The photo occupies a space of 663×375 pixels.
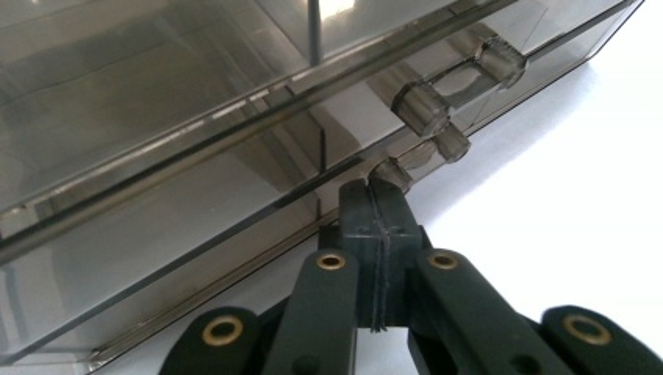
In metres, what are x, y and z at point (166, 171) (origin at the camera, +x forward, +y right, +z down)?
(0.052, -0.025, -0.003)

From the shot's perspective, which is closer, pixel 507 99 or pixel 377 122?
pixel 377 122

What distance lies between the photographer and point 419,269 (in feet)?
0.221

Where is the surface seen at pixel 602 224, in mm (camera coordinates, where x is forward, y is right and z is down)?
(124, 100, 13)

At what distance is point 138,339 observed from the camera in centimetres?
9.9

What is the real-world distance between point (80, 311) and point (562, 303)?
0.441ft

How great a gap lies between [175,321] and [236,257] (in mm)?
30

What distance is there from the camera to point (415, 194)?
12.7 centimetres

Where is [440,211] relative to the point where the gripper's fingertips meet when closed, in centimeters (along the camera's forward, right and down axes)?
(1.0, 3.0, 0.1)

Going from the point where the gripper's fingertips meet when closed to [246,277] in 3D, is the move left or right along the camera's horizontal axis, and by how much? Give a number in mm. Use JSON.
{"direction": "left", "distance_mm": 37}

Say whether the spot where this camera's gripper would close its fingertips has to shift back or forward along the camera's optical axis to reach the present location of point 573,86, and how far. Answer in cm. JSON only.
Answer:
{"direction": "forward", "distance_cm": 4.0}

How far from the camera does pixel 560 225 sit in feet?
0.405

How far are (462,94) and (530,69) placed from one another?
0.198 ft

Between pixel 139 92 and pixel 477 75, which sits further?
pixel 477 75

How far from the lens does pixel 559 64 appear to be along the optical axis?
0.137 m

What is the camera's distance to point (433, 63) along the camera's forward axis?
0.075 meters

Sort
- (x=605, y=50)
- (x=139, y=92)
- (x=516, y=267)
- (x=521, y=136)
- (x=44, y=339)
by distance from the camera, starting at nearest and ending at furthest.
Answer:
(x=139, y=92)
(x=44, y=339)
(x=516, y=267)
(x=521, y=136)
(x=605, y=50)

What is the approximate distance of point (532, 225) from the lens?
0.123 metres

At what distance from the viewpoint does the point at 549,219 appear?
12.4 cm

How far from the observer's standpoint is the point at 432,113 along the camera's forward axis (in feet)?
0.243

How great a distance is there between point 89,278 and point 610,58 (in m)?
0.220

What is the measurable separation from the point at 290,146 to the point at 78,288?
46mm

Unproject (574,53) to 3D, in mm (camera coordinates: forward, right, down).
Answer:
(138, 100, -55)

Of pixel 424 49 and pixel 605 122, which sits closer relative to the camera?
pixel 424 49

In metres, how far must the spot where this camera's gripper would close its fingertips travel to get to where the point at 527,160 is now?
0.075

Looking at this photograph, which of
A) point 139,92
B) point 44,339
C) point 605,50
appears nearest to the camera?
point 139,92

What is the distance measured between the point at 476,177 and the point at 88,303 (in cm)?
12.5
